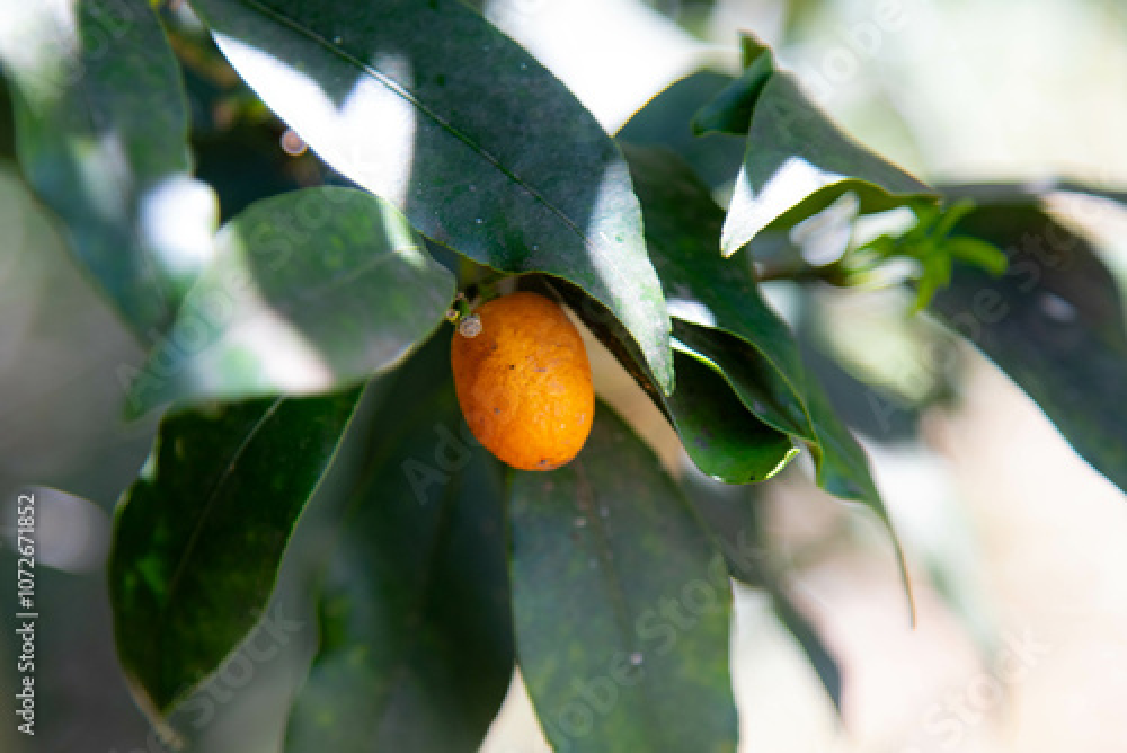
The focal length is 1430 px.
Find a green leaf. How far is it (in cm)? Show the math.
Pixel: (213, 533)
Endpoints: (131, 684), (285, 400)
Size in pixels = sqrt((285 - 131)^2 + (684 - 400)^2) = 323 px
True size ≈ 5.9 cm
Depth = focal length * true size / size in pixels = 1430 * 5.9 / 323 = 26.1 cm
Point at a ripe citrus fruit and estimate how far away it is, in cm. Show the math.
Pixel: (524, 382)
Endpoints: (501, 298), (548, 470)
Size in pixels = sqrt((548 - 501)^2 + (470 - 298)^2) = 178 px
True size ≈ 3.0 cm
Depth = focal length * true size / size in pixels = 1430 * 3.0 / 178 = 24.1 cm
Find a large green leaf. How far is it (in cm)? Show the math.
Pixel: (738, 323)
Endpoints: (625, 147), (900, 562)
Size in pixels = sqrt((900 - 625)^2 + (562 - 147)^2) = 498 px
True size ≈ 8.8 cm
Depth = focal length * true size / size in pixels = 1430 * 8.8 / 498 = 25.3 cm
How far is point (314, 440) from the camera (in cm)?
24.9
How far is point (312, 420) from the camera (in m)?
0.249
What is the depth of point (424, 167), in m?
0.234
